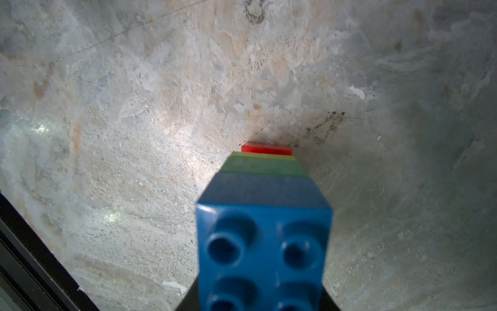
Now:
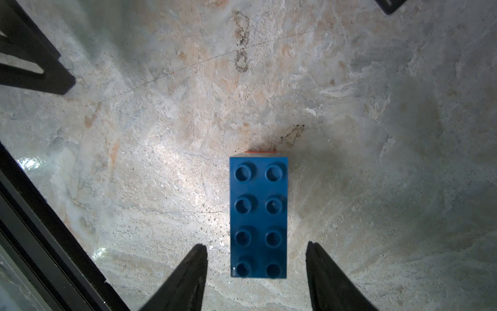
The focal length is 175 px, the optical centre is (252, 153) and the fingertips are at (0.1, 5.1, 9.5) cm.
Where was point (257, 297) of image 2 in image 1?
out of view
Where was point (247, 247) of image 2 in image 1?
out of view
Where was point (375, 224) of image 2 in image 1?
[429, 258]
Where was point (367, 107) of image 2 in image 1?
[449, 91]
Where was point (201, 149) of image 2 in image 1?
[192, 138]
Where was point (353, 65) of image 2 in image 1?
[438, 19]
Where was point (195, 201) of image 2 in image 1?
[184, 207]
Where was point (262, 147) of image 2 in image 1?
[279, 141]
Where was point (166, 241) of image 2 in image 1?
[148, 252]
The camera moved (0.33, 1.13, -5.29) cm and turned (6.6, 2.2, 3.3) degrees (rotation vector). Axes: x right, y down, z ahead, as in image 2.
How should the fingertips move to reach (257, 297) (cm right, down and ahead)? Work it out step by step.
Same point in image 1: out of view, so can't triangulate
Estimated depth ≈ 18.7 cm
Right of the camera ≈ 0.6 cm
Down from the camera ≈ 14.3 cm
Offset = (right, down, depth) − fingertips = (0.6, 14.3, 18.7) − (0.1, 5.1, 9.5) = (0.5, 9.2, 9.2) cm
If I closed now, would that point be between the fingertips? no
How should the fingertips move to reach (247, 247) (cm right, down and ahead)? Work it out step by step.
Same point in image 1: out of view, so can't triangulate
Estimated depth ≈ 10.1 cm
Right of the camera ≈ -0.3 cm
Down from the camera ≈ 5.1 cm
Offset = (right, down, depth) − fingertips = (-0.3, 5.1, 10.1) − (0.1, 5.1, 9.5) = (-0.4, 0.0, 0.6) cm
If I closed now, would that point be between the fingertips? maybe
